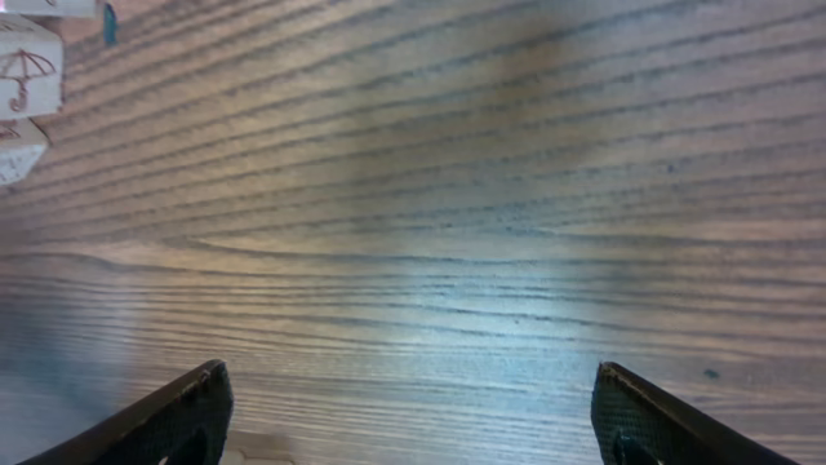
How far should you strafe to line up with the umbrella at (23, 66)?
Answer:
13.1 cm left
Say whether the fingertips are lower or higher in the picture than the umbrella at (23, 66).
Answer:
lower
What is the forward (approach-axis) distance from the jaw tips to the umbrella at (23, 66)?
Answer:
7.8 cm
